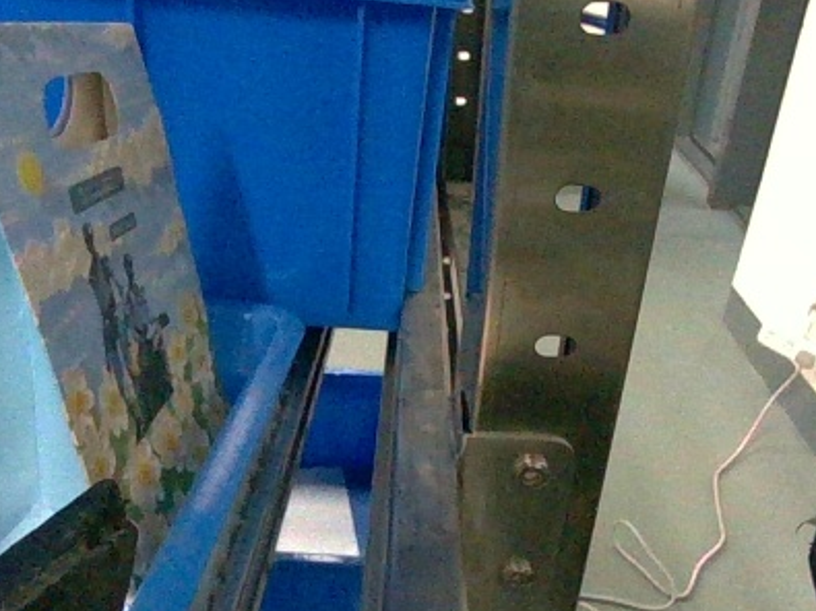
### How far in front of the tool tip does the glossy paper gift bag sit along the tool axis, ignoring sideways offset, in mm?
Around 102 millimetres

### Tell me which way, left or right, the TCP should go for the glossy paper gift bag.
Left

